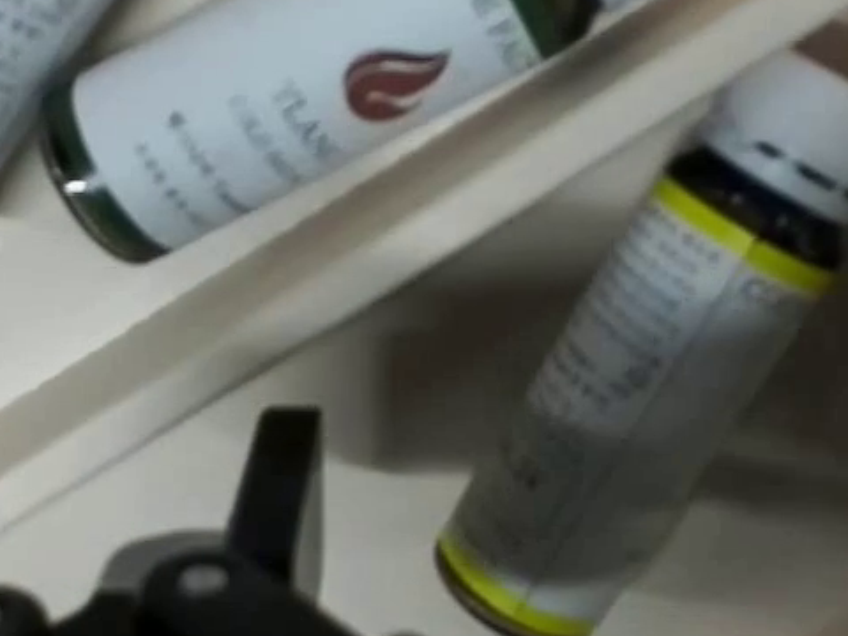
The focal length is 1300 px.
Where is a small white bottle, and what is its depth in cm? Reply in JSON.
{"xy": [714, 280], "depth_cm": 14.4}
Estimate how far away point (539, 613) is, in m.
0.161
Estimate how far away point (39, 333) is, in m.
0.176
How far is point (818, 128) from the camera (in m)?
0.141
